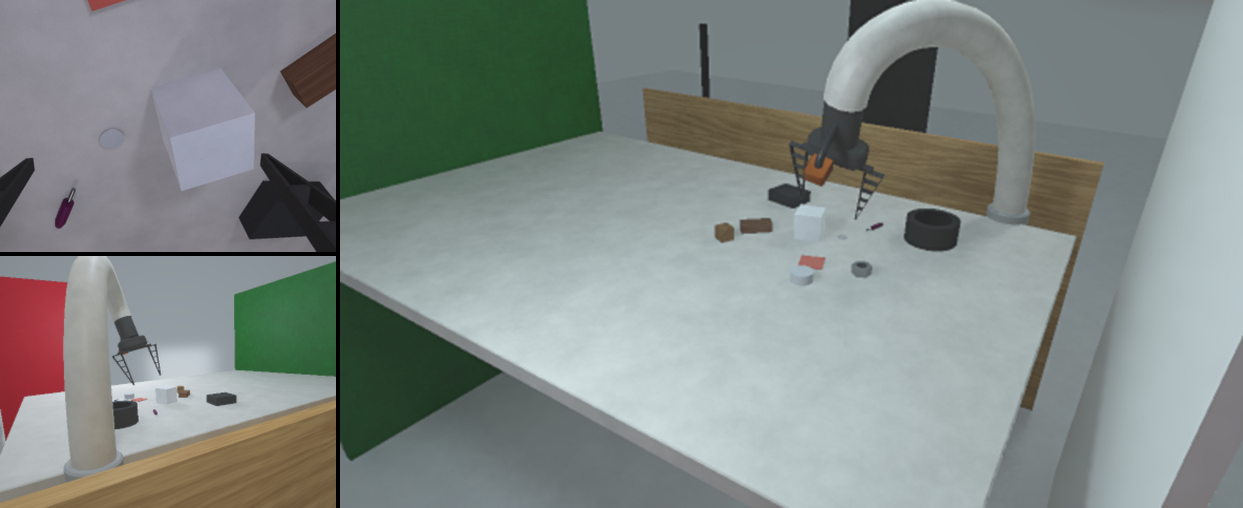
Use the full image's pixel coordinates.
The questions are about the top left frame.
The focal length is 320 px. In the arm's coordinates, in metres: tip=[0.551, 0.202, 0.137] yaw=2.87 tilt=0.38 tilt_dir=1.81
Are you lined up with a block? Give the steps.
Block: pixel (327, 66)
Spot straight below the gripper: (123, 72)
Offset right in the picture ≈ 0.146 m
Offset up in the picture ≈ -0.003 m
Picture right, in the arm's axes = (cos(yaw), sin(yaw)) = (cos(2.87), sin(2.87)) = (-0.963, 0.268)
Picture up, in the arm's axes = (-sin(yaw), cos(yaw)) = (-0.268, -0.963)
Move = offset right × picture right + offset up × picture up = 0.146 × (-0.963, 0.268) + (-0.003) × (-0.268, -0.963) = (-0.140, 0.042) m
New position = tip + move = (0.551, 0.202) + (-0.140, 0.042) = (0.411, 0.244) m
Distance to move = √((-0.140)² + 0.042²) = 0.146 m
Lined up (within 0.02 m)? 0.146 ≥ 0.02, so no
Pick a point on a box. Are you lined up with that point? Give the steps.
Box: pixel (272, 214)
Spot straight below the gripper: (123, 72)
Offset right in the picture ≈ 0.137 m
Offset up in the picture ≈ -0.169 m
Picture right, in the arm's axes = (cos(yaw), sin(yaw)) = (cos(2.87), sin(2.87)) = (-0.963, 0.268)
Picture up, in the arm's axes = (-sin(yaw), cos(yaw)) = (-0.268, -0.963)
Move = offset right × picture right + offset up × picture up = 0.137 × (-0.963, 0.268) + (-0.169) × (-0.268, -0.963) = (-0.087, 0.199) m
New position = tip + move = (0.551, 0.202) + (-0.087, 0.199) = (0.464, 0.401) m
Distance to move = √((-0.087)² + 0.199²) = 0.217 m
Lined up (within 0.02 m)? 0.217 ≥ 0.02, so no
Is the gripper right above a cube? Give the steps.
Cube: pixel (205, 128)
Spot straight below the gripper: (123, 72)
Offset right in the picture ≈ 0.041 m
Offset up in the picture ≈ -0.012 m
Picture right, in the arm's axes = (cos(yaw), sin(yaw)) = (cos(2.87), sin(2.87)) = (-0.963, 0.268)
Picture up, in the arm's axes = (-sin(yaw), cos(yaw)) = (-0.268, -0.963)
Move = offset right × picture right + offset up × picture up = 0.041 × (-0.963, 0.268) + (-0.012) × (-0.268, -0.963) = (-0.036, 0.023) m
New position = tip + move = (0.551, 0.202) + (-0.036, 0.023) = (0.515, 0.225) m
Distance to move = √((-0.036)² + 0.023²) = 0.043 m
Lined up (within 0.02 m)? 0.043 ≥ 0.02, so no
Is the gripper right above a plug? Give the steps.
Plug: pixel (65, 209)
Spot straight below the gripper: (123, 72)
Offset right in the picture ≈ -0.060 m
Offset up in the picture ≈ -0.125 m
Picture right, in the arm's axes = (cos(yaw), sin(yaw)) = (cos(2.87), sin(2.87)) = (-0.963, 0.268)
Picture up, in the arm's axes = (-sin(yaw), cos(yaw)) = (-0.268, -0.963)
Move = offset right × picture right + offset up × picture up = -0.060 × (-0.963, 0.268) + (-0.125) × (-0.268, -0.963) = (0.091, 0.104) m
New position = tip + move = (0.551, 0.202) + (0.091, 0.104) = (0.642, 0.306) m
Distance to move = √(0.091² + 0.104²) = 0.138 m
Lined up (within 0.02 m)? 0.138 ≥ 0.02, so no
